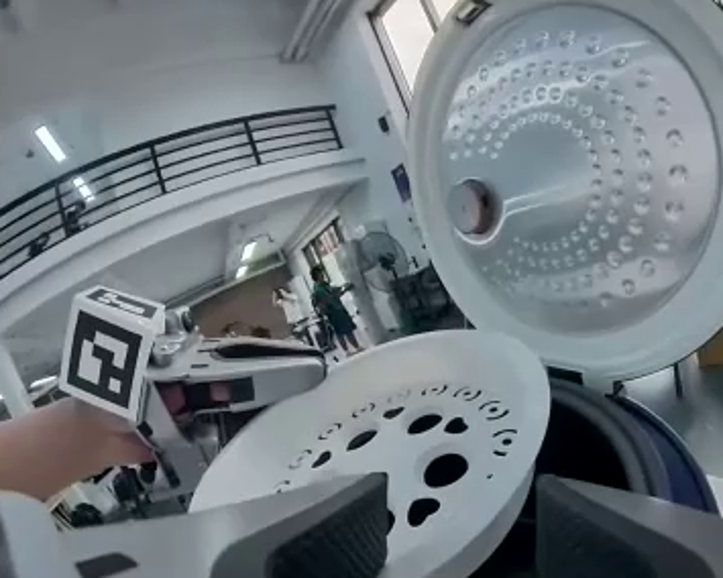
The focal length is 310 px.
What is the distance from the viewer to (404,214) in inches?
161.66

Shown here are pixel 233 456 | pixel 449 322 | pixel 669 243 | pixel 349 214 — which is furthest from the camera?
pixel 349 214

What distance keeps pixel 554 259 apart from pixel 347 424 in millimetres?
190

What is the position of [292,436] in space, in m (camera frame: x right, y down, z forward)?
(-0.056, 0.108, 0.222)

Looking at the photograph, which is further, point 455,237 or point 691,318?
point 455,237

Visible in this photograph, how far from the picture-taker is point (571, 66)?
0.405ft

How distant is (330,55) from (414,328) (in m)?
4.176

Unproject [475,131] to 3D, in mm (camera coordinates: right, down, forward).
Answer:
(76, -118, 204)

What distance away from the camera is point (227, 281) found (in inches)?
270.98

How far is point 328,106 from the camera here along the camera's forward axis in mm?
4544

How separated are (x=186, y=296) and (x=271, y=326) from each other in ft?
6.298

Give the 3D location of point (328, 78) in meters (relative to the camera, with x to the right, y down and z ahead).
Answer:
(-0.650, -3.182, 4.443)

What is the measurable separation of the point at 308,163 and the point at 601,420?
4.440 m

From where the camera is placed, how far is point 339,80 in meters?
4.273

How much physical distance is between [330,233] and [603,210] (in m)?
6.276

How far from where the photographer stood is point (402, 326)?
13.791ft

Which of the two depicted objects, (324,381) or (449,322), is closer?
(324,381)

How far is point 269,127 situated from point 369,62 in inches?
61.90

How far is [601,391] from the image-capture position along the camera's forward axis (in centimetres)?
13.7

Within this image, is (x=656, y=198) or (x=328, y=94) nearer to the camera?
(x=656, y=198)

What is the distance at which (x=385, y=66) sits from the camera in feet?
12.088

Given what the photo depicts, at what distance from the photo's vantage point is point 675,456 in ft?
0.246

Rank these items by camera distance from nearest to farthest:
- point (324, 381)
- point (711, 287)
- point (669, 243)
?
point (711, 287) → point (669, 243) → point (324, 381)
